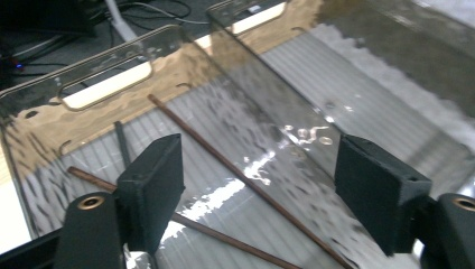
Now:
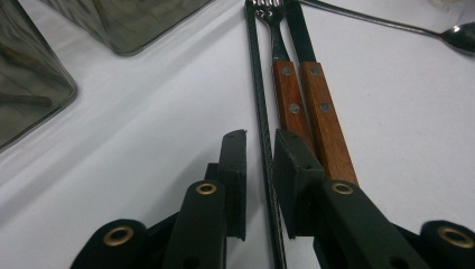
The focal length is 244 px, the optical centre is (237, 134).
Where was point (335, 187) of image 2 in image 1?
on the gripper
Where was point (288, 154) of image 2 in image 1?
on the gripper
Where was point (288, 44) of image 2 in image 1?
out of view
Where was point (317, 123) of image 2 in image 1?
out of view
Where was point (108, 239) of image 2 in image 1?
on the gripper
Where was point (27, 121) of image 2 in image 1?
out of view
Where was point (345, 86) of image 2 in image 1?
out of view
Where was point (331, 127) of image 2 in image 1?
out of view
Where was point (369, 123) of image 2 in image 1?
out of view
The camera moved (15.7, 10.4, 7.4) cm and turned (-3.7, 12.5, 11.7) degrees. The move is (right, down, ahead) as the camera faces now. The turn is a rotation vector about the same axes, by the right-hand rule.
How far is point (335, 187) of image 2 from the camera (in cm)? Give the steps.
Match in image 1: it moves with the camera, so can't triangulate
Estimated depth ~ 7.0 cm
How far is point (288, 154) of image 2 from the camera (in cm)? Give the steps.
Match in image 1: it moves with the camera, so can't triangulate
Estimated depth ~ 8.1 cm
